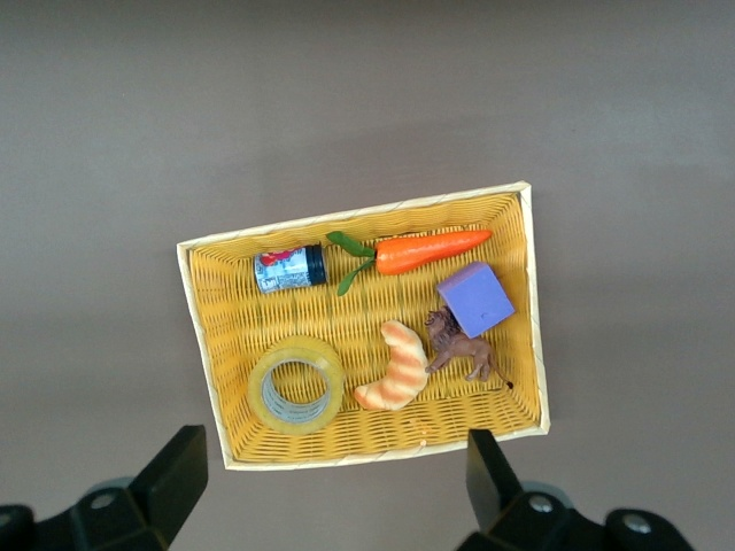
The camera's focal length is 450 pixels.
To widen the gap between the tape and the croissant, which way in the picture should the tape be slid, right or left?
left

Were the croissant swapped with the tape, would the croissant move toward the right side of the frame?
no

